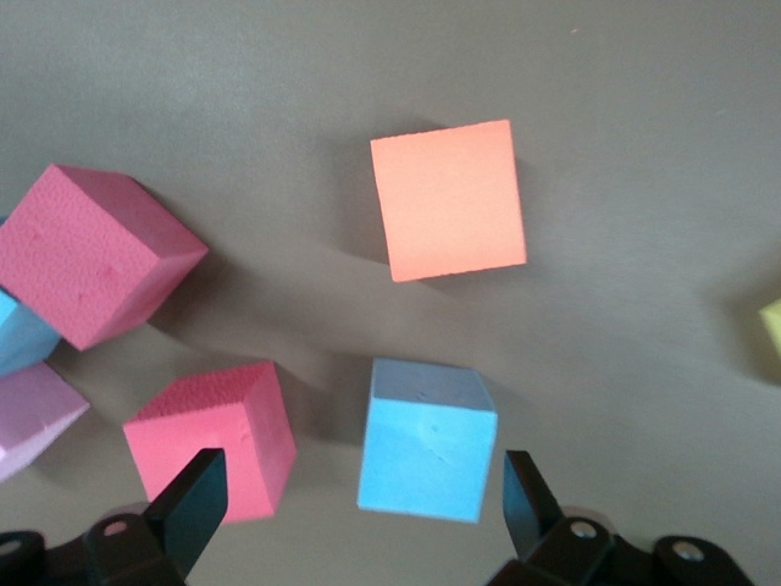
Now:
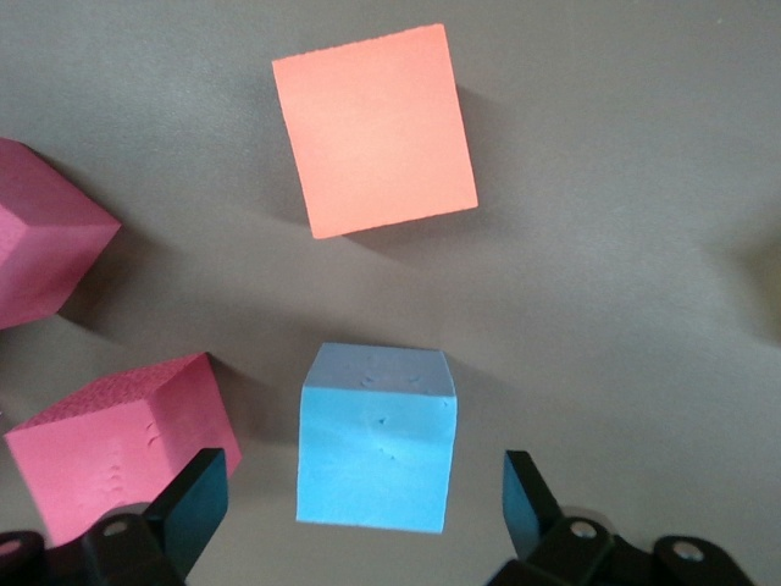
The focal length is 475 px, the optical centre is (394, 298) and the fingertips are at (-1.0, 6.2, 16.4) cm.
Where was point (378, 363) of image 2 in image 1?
[426, 379]
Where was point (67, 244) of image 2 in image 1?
[174, 268]
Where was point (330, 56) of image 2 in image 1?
[417, 139]
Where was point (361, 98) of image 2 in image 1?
[440, 173]
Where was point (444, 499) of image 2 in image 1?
[481, 495]
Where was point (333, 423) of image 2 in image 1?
[395, 428]
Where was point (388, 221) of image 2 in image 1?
[454, 271]
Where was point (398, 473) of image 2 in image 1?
[444, 471]
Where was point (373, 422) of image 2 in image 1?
[427, 429]
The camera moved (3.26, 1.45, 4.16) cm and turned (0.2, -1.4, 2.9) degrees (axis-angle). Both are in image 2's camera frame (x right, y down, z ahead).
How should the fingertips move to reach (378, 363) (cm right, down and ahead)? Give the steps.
Match in image 1: (426, 379)
Lens distortion: small
Without the rotation = (426, 379) rotated by (-0.2, 1.4, -2.9) degrees = (442, 379)
Disparity in x = 442 − 378 = 64 px
Pixels from centre = 442 − 394 = 48 px
Depth = (focal length × move right − pixels from centre × move ahead) / disparity = (475 × 3.26 − 48 × 4.16) / 64 = (1548.5 − 199.68) / 64 = 1348.82 / 64 = 21.1 cm
Right of the camera = (x − centre x) × depth / focal length = (378 − 394) × 21.1 / 475 = -0.7 cm
Down from the camera = (y − centre y) × depth / focal length = (363 − 298) × 21.1 / 475 = 2.9 cm
From the fingertips = (right, down, depth) − fingertips = (-0.7, 2.9, 21.1) − (-1.0, 6.2, 16.4) = (0.3, -3.3, 4.7) cm
Between the fingers? no
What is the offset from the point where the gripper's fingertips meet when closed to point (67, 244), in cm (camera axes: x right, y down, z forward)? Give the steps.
Match in image 1: (174, 268)
Lens distortion: small
Without the rotation = (174, 268) rotated by (-0.2, 1.4, -2.9) degrees = (187, 281)
Disparity in x = 187 − 67 = 120 px
Pixels from centre = 187 − 394 = -207 px
Depth = (focal length × move right − pixels from centre × move ahead) / disparity = (475 × 3.26 − (-207) × 4.16) / 120 = (1548.5 − (-861.12)) / 120 = 2409.62 / 120 = 20.1 cm
Right of the camera ≈ -14.0 cm
Down from the camera ≈ -2.3 cm
From the fingertips = (right, down, depth) − fingertips = (-14.0, -2.3, 20.1) − (-1.0, 6.2, 16.4) = (-13.0, -8.5, 3.7) cm
Between the fingers? no
